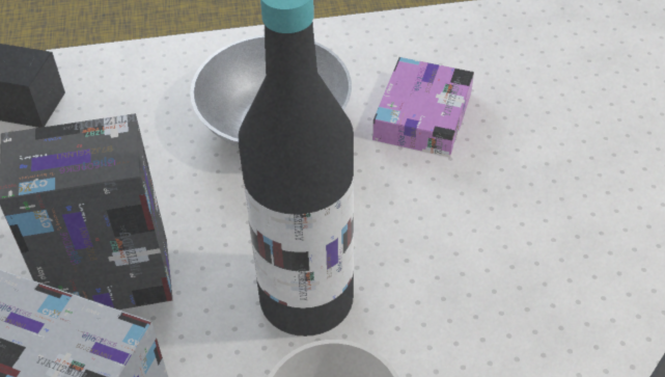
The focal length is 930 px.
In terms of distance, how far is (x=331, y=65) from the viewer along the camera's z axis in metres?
0.877

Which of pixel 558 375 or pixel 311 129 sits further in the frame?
pixel 558 375

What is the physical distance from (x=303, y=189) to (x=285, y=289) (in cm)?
11.5

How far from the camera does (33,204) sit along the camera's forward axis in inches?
24.99

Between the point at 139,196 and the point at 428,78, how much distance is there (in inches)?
13.21

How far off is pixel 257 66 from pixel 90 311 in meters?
0.445

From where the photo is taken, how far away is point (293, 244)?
638mm

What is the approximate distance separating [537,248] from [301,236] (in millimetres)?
243

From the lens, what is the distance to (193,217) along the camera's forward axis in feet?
2.644

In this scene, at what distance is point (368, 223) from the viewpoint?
79.8cm

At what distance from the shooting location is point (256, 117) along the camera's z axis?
1.907 ft

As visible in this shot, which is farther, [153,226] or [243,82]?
[243,82]

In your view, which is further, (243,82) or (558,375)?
(243,82)

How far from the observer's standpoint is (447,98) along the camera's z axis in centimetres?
85.6

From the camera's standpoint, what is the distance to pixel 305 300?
68.9cm

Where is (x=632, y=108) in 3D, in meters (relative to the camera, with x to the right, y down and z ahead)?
(0.284, -0.076, 0.884)

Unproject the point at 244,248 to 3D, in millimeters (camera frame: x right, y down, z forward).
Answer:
(-74, 50, 783)
